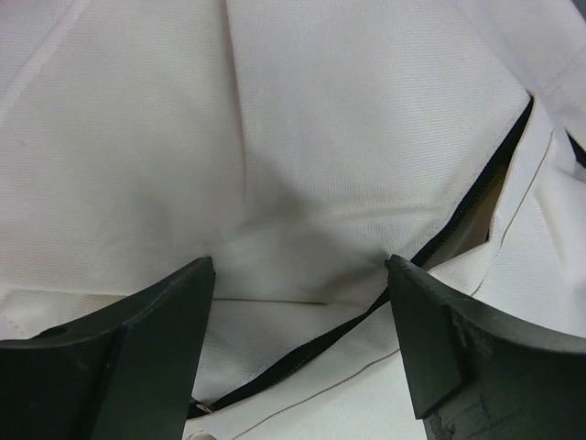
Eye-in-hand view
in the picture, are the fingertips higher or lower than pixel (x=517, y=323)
Higher.
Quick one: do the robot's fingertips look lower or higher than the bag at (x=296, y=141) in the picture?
Lower.
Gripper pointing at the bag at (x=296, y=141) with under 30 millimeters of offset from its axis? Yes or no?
No.
